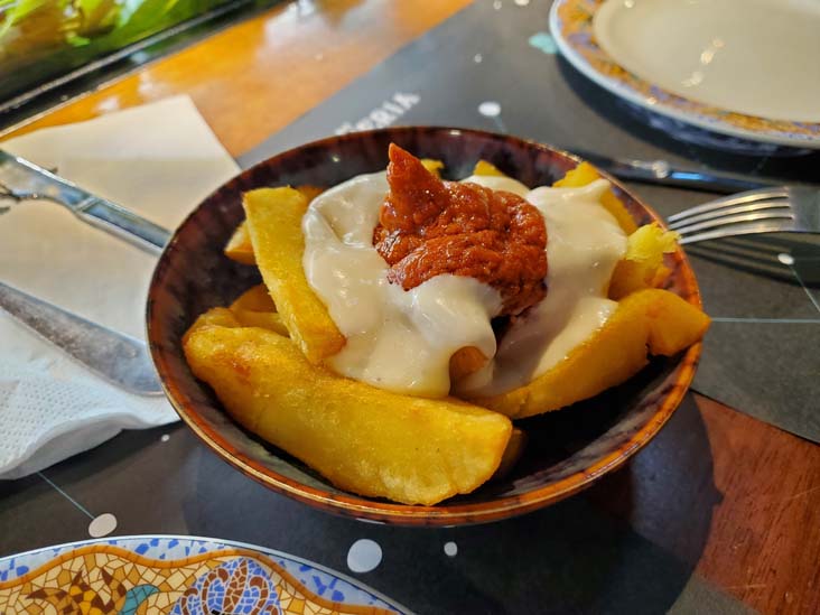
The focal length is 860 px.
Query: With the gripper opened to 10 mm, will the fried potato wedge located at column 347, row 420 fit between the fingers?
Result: No
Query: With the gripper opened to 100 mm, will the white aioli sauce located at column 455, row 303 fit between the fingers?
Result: Yes
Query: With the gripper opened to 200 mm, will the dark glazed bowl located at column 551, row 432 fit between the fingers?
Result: Yes
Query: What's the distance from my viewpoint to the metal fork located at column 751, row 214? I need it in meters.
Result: Roughly 0.305 m from the viewpoint.
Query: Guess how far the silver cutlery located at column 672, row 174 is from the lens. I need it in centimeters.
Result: Estimated at 33.9 cm.
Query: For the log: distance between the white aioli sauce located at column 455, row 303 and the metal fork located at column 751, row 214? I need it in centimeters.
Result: 14.5 cm or so.
